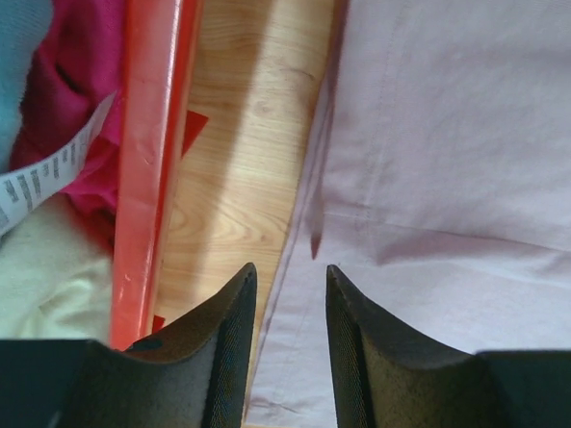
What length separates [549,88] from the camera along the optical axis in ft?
0.489

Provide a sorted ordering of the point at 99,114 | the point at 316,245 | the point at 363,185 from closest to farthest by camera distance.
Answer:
the point at 99,114
the point at 363,185
the point at 316,245

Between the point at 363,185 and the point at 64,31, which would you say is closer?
the point at 64,31

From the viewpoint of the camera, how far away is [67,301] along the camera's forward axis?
15.7 centimetres

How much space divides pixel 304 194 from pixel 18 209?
12.4cm

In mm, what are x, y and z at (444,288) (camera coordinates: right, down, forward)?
(91, 43, 212)

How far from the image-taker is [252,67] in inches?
6.29

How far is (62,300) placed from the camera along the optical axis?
0.156 metres

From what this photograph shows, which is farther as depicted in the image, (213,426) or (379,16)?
(379,16)

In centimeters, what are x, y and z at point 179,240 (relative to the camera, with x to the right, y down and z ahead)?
(-6.2, 1.6, 22.0)

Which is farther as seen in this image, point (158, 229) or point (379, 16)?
point (379, 16)

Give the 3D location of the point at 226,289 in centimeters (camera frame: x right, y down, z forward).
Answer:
(-1.8, 2.3, 11.4)

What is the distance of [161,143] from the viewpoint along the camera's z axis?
9.8cm

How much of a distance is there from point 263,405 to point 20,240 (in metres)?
0.254

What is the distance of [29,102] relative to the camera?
0.085 metres

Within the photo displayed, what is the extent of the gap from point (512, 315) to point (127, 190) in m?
0.222

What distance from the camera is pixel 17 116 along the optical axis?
7.2cm

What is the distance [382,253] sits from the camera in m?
0.201

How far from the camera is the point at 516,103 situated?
15.4 centimetres

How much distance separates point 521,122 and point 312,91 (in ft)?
0.295

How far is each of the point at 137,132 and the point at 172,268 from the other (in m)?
0.151

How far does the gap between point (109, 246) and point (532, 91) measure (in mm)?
184

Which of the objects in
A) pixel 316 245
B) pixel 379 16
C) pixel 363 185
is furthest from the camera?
pixel 316 245
